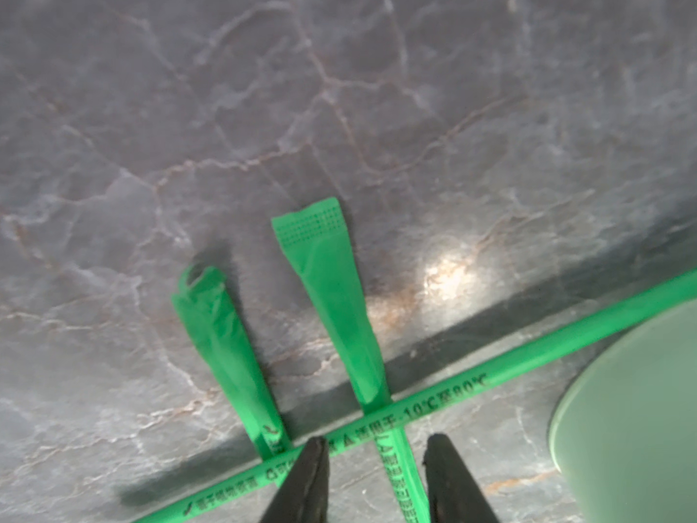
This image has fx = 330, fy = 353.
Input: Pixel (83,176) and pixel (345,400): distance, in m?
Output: Approximately 0.083 meters.
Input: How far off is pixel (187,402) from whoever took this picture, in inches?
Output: Estimated at 4.1 inches.
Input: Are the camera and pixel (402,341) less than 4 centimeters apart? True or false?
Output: false
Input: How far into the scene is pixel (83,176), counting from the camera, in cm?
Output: Roughly 7.0 centimeters.
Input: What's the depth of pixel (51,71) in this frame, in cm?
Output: Roughly 6.1 centimeters.
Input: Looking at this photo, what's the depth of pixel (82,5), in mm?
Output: Roughly 56 millimeters.
